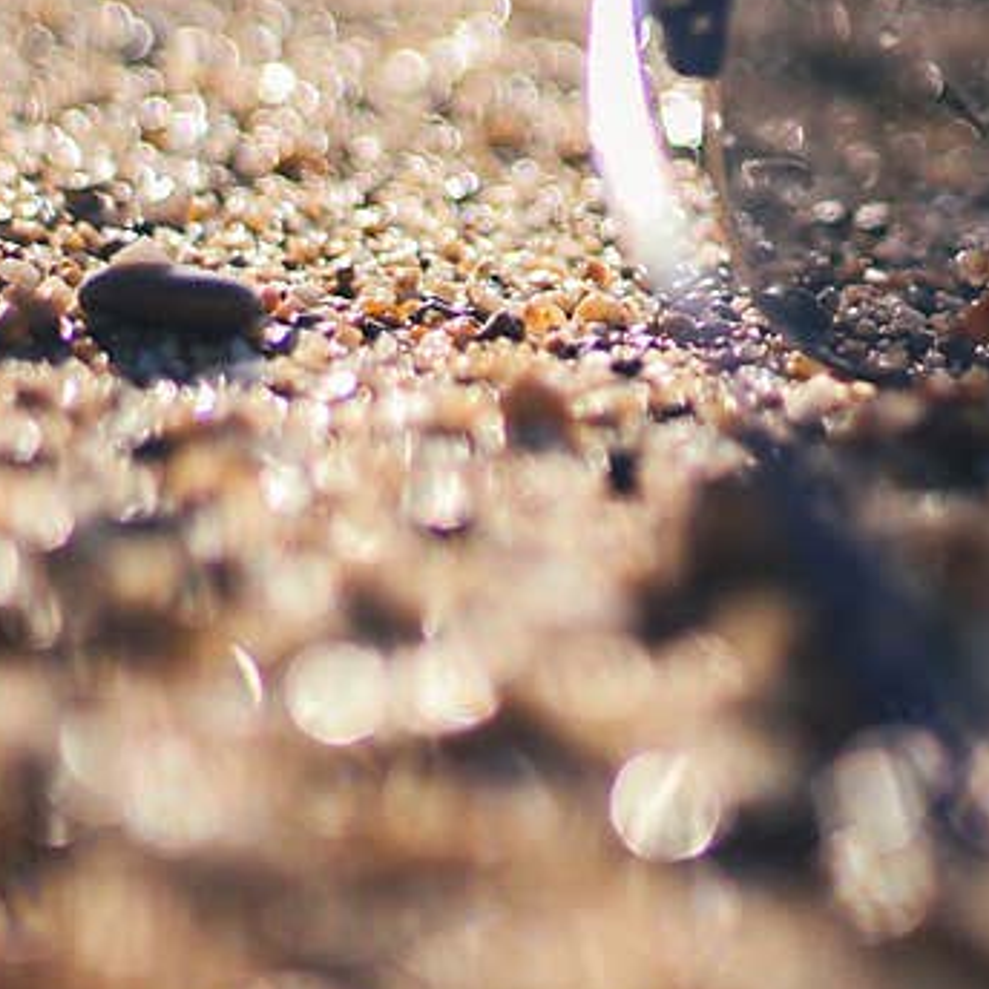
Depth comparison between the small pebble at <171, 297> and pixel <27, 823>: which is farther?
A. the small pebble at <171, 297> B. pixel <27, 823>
A. the small pebble at <171, 297>
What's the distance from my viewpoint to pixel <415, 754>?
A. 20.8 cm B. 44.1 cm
A. 20.8 cm
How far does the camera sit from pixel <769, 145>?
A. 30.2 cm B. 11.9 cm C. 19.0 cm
A. 30.2 cm
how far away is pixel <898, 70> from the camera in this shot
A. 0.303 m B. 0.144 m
A. 0.303 m
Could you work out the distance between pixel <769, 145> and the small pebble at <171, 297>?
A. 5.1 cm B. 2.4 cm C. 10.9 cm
A. 5.1 cm
